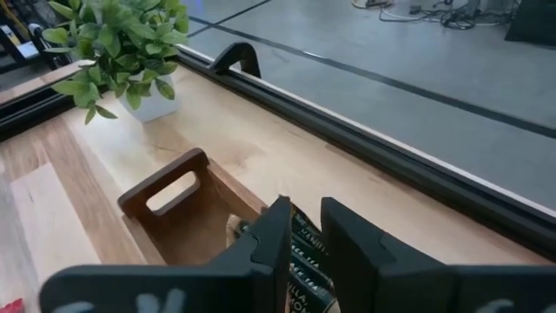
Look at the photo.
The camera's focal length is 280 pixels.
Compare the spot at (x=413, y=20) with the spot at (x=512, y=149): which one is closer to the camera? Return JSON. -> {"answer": "spot at (x=512, y=149)"}
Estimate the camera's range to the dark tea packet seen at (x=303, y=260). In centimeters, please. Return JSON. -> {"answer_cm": 14.2}
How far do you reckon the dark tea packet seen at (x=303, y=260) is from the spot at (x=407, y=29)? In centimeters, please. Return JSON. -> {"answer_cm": 279.1}
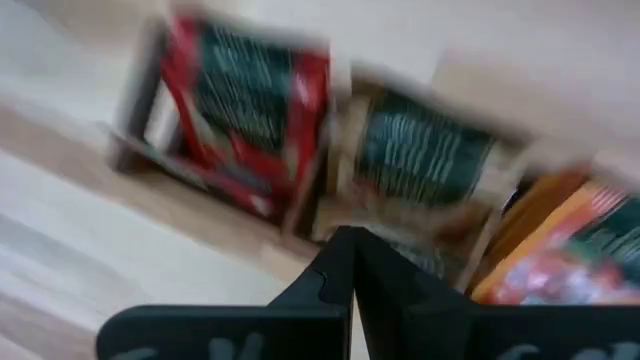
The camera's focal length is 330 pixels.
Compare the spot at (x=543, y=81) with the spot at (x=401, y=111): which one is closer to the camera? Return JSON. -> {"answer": "spot at (x=401, y=111)"}
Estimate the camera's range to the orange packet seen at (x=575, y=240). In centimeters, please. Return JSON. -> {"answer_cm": 11.2}
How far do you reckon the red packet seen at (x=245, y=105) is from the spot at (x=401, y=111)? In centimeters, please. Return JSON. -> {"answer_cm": 6.1}
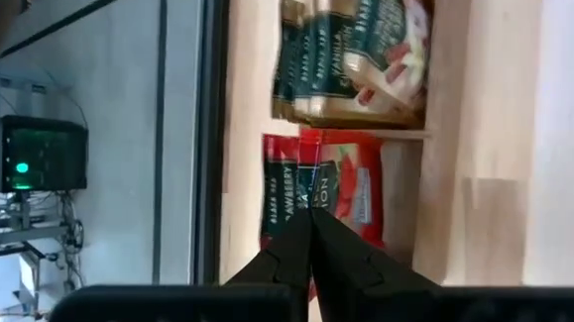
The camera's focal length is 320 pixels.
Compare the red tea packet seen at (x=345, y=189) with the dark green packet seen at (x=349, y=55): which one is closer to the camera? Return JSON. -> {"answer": "dark green packet"}
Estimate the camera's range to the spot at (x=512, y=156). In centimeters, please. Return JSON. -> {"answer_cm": 16.9}
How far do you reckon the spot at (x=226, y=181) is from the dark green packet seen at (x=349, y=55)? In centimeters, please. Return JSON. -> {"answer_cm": 18.4}
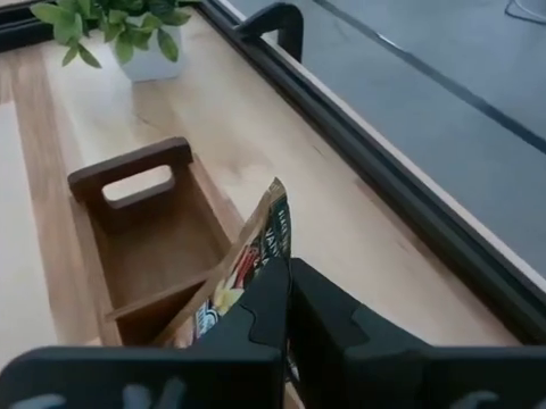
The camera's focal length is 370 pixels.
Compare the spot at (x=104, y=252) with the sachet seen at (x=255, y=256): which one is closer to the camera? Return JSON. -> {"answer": "sachet seen at (x=255, y=256)"}
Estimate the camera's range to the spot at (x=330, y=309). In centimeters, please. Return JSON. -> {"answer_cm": 7.3}
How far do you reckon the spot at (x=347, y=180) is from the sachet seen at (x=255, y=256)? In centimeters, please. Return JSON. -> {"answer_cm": 16.4}
